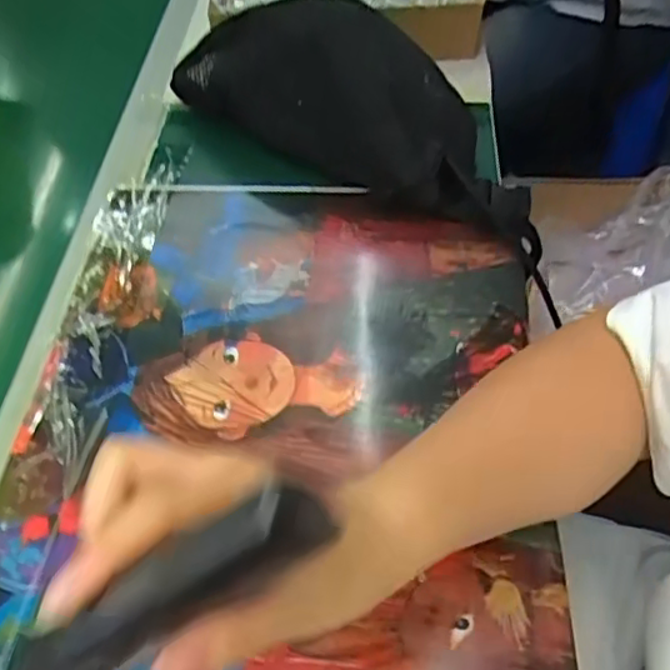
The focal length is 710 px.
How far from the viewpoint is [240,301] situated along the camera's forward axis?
0.50m

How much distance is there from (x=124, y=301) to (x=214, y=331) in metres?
0.08

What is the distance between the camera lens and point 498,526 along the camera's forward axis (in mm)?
345

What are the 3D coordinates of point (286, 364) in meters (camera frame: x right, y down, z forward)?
(-0.032, 0.019, 0.467)

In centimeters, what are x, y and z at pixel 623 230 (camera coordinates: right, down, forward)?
(32.8, -11.9, 82.1)

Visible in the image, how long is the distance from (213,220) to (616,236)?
1.600 feet

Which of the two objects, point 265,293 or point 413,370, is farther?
point 265,293

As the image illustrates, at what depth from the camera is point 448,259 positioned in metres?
0.52

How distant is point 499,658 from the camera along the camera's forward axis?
34.6cm

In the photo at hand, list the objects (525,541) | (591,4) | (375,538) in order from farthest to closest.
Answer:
(591,4) > (525,541) > (375,538)

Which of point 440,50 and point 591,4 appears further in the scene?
point 591,4

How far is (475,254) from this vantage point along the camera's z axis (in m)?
0.52

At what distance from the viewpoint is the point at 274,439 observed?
0.43 meters

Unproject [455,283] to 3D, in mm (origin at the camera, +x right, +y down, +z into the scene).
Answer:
(85, -37, 506)

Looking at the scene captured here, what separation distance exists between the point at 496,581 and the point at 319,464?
11.9cm

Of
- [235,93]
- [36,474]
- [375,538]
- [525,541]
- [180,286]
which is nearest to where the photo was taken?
[375,538]

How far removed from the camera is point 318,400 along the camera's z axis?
0.45 meters

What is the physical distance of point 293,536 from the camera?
222 mm

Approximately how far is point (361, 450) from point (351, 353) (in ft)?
0.26

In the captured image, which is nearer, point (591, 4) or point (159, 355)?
point (159, 355)

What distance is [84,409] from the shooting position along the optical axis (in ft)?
1.50

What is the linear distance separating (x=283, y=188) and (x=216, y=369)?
18.5cm

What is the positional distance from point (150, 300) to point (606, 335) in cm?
31.0
